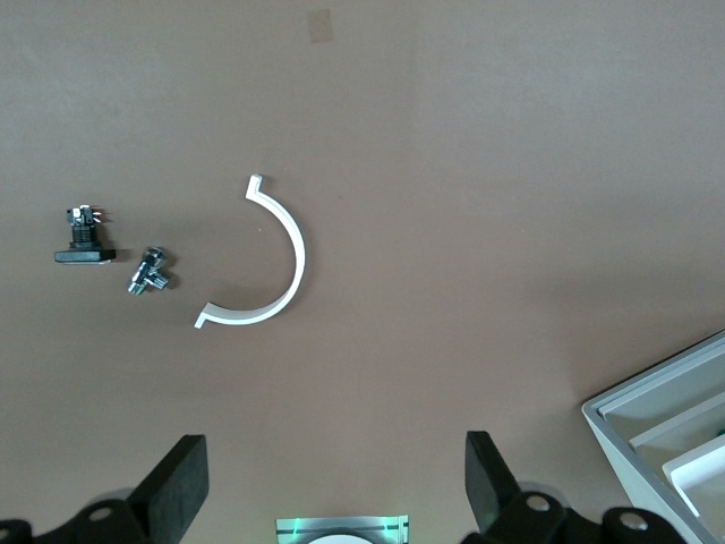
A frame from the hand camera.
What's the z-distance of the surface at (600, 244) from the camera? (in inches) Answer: 20.5in
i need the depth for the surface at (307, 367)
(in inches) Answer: 22.0in
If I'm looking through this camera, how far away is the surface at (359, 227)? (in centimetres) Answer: 50.7cm
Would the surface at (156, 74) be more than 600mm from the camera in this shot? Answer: nope
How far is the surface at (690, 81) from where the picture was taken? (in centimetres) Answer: 46.8cm
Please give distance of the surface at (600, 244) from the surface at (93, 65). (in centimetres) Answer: 59.3cm
